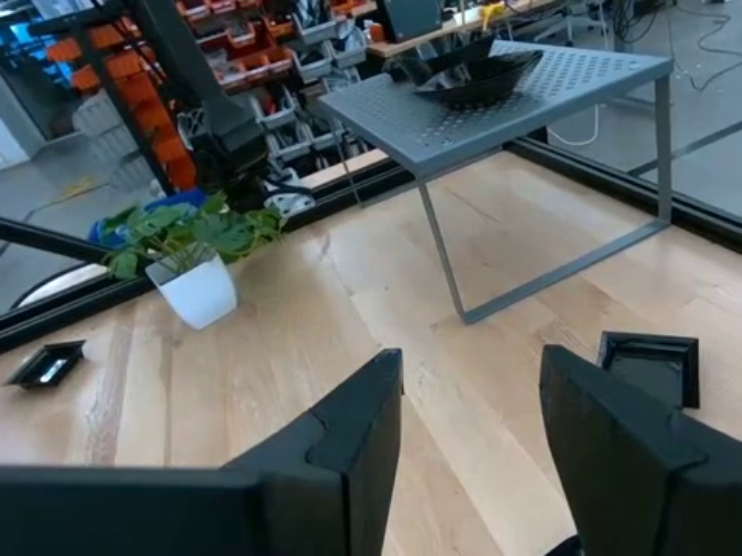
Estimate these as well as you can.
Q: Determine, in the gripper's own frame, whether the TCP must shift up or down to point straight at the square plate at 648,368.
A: Down.
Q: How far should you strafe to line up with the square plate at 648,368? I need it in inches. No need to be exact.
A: Right by 6 in.
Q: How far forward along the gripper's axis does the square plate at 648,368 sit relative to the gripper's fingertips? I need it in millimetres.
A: 202 mm.
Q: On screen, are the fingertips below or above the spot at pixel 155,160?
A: Below.
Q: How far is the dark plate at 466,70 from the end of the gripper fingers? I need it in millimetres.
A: 371 mm.
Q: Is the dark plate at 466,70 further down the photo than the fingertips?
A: No.
